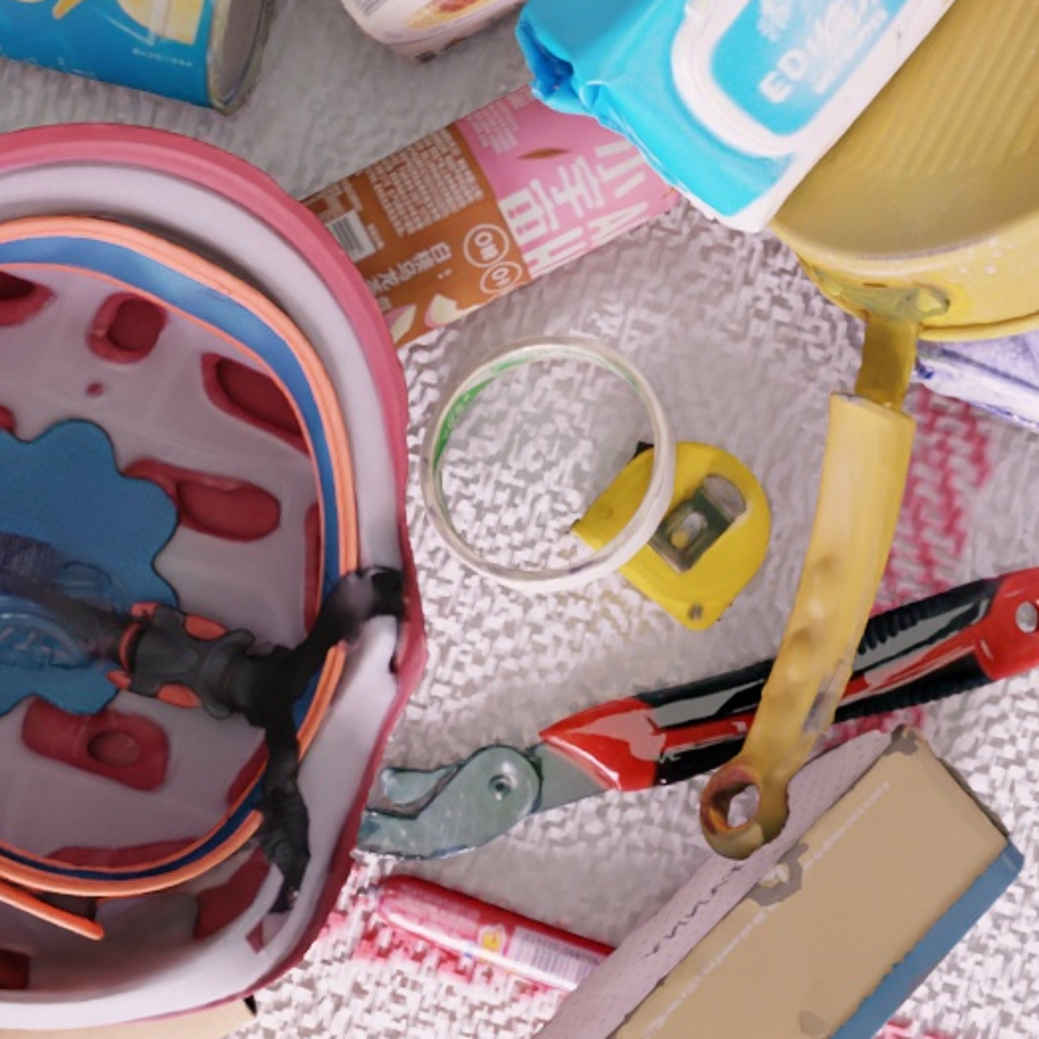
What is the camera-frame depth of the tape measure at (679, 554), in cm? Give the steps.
Edges: (621, 469), (752, 578)
Physical size parallel to the image plane: about 5.7 cm
Size in pixels = sqrt((752 - 621)^2 + (578 - 469)^2) = 170 px
Focal length: about 1820 px
Depth = focal length * physical size / size in pixels = 1820 * 5.7 / 170 = 61.0 cm
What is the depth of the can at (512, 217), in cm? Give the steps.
Edges: (358, 271), (619, 136)
Physical size parallel to the image plane: about 9.6 cm
Size in pixels = sqrt((619 - 358)^2 + (271 - 136)^2) = 294 px
Depth = focal length * physical size / size in pixels = 1820 * 9.6 / 294 = 59.4 cm
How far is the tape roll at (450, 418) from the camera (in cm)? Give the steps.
Edges: (547, 336), (547, 593)
Physical size parallel to the image plane: about 8.5 cm
Size in pixels = 593 - 336 = 257 px
Depth = focal length * physical size / size in pixels = 1820 * 8.5 / 257 = 60.2 cm
